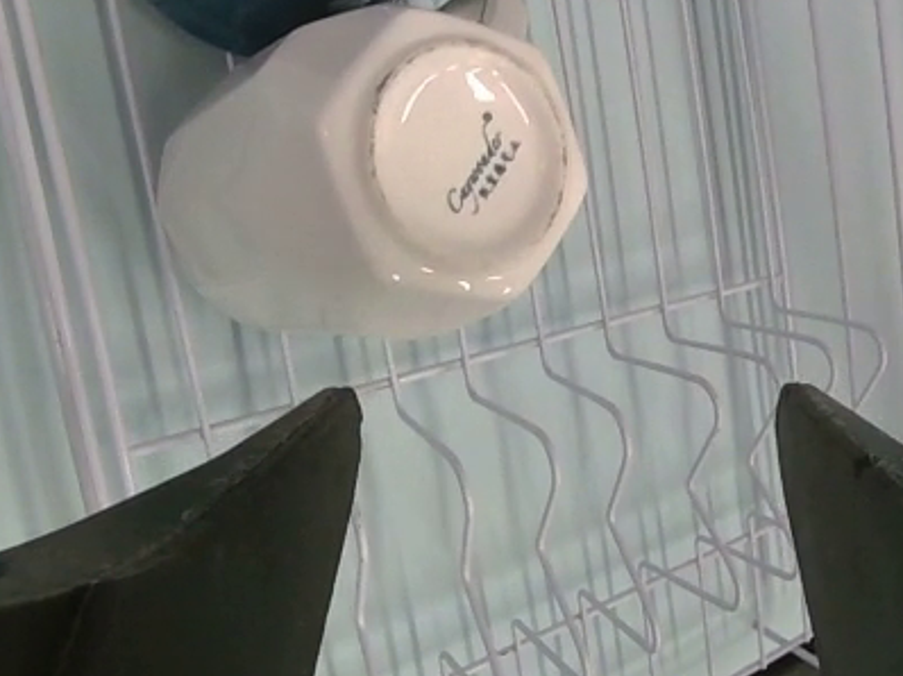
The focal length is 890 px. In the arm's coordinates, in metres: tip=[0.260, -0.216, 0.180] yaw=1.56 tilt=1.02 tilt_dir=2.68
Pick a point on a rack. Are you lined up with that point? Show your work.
Rack: at (706, 89)
Spot straight below the gripper: (270, 353)
Offset right in the picture ≈ 0.194 m
Offset up in the picture ≈ 0.110 m
Picture right, in the arm's axes = (cos(yaw), sin(yaw)) = (cos(1.56), sin(1.56)) = (0.011, 1.000)
Picture up, in the arm's axes = (-sin(yaw), cos(yaw)) = (-1.000, 0.011)
Move = offset right × picture right + offset up × picture up = 0.194 × (0.011, 1.000) + 0.110 × (-1.000, 0.011) = (-0.108, 0.195) m
Goal = tip + move = (0.260, -0.216) + (-0.108, 0.195) = (0.152, -0.021) m
Length of the move = √((-0.108)² + 0.195²) = 0.223 m
Lined up (within 0.02 m)? 0.223 ≥ 0.02, so no
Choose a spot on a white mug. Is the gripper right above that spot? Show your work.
White mug: at (377, 169)
Spot straight below the gripper: (270, 353)
Offset right in the picture ≈ -0.017 m, after correcting for the viewing angle (in raw pixels, the point is right of the landing spot)
Offset up in the picture ≈ 0.043 m
Picture right, in the arm's axes = (cos(yaw), sin(yaw)) = (cos(1.56), sin(1.56)) = (0.011, 1.000)
Picture up, in the arm's axes = (-sin(yaw), cos(yaw)) = (-1.000, 0.011)
Move = offset right × picture right + offset up × picture up = -0.017 × (0.011, 1.000) + 0.043 × (-1.000, 0.011) = (-0.043, -0.017) m
Goal = tip + move = (0.260, -0.216) + (-0.043, -0.017) = (0.217, -0.233) m
Length of the move = √((-0.043)² + (-0.017)²) = 0.046 m
Lined up (within 0.02 m)? 0.046 ≥ 0.02, so no
